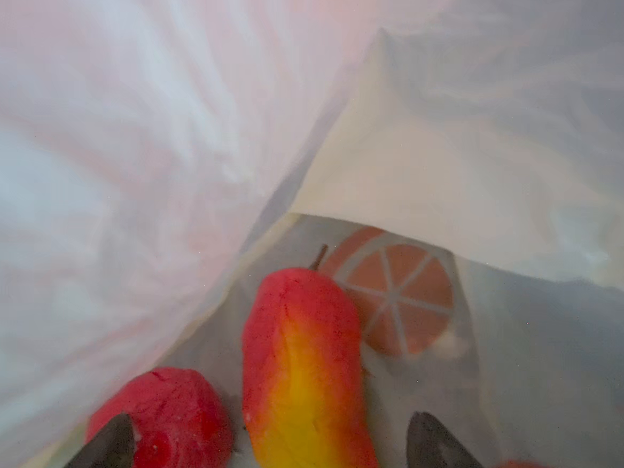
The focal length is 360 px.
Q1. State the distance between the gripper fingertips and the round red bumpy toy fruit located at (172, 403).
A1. roughly 66 millimetres

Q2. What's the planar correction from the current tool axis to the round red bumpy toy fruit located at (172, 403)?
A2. left by 40 millimetres / down by 38 millimetres

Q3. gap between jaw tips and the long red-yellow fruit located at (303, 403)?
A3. roughly 30 millimetres

